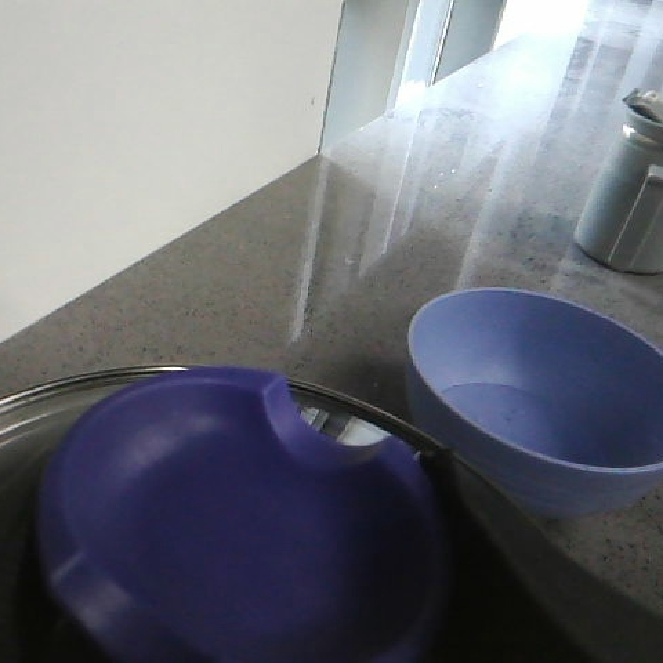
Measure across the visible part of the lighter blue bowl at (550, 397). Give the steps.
Real span ≈ 14.4 cm
Edge pixels: (428, 303), (659, 480)
Span in the image = √((659 - 428)² + (480 - 303)²) = 291 px
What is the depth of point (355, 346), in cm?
47.1
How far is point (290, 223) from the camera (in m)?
0.607
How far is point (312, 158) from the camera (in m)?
0.737
